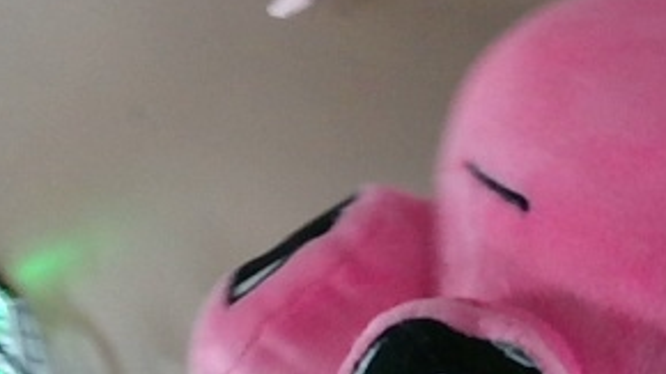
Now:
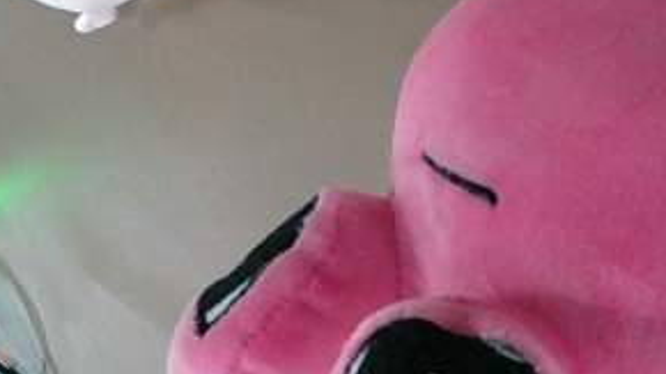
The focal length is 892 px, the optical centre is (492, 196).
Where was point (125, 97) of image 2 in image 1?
[287, 93]
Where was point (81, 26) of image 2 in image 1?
[279, 9]
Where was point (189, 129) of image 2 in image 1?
[364, 108]
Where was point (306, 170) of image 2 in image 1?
hidden
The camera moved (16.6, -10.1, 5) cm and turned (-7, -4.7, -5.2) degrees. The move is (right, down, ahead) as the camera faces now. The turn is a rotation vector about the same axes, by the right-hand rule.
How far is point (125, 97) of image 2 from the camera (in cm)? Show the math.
Match in image 1: (287, 93)
Lens distortion: small
Corrected for the turn = (287, 93) rotated by (7, 4.7, 5.2) degrees = (374, -32)
Parallax in x = 374 - 125 = 249 px
Pixels from centre = 374 - 492 = -118 px
Depth = (focal length * move right - pixels from centre * move ahead) / parallax = (892 * 16.6 - (-118) * 5) / 249 = (14807.2 - (-590)) / 249 = 15397.2 / 249 = 61.8 cm
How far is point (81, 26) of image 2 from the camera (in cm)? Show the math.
Match in image 1: (279, 9)
Lens distortion: small
Corrected for the turn = (279, 9) rotated by (7, 4.7, 5.2) degrees = (372, -120)
Parallax in x = 372 - 81 = 291 px
Pixels from centre = 372 - 492 = -120 px
Depth = (focal length * move right - pixels from centre * move ahead) / parallax = (892 * 16.6 - (-120) * 5) / 291 = (14807.2 - (-600)) / 291 = 15407.2 / 291 = 52.9 cm
